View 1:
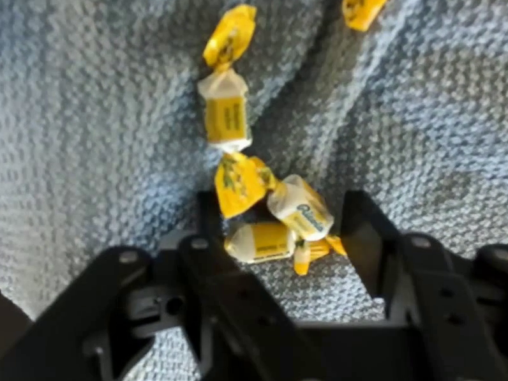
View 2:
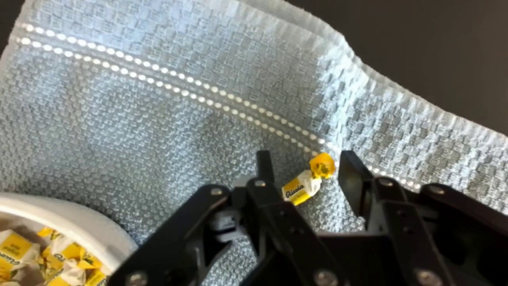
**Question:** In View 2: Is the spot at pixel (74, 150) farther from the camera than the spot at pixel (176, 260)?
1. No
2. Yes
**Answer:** 2

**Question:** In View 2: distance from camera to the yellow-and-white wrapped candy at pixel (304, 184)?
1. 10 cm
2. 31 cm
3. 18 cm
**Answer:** 3

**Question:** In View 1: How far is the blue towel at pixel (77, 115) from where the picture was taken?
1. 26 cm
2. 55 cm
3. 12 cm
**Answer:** 3

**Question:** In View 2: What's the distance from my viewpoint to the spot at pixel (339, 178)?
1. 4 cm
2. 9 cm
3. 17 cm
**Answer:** 3

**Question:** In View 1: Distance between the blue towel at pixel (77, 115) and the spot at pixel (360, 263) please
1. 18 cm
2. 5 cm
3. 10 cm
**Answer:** 3

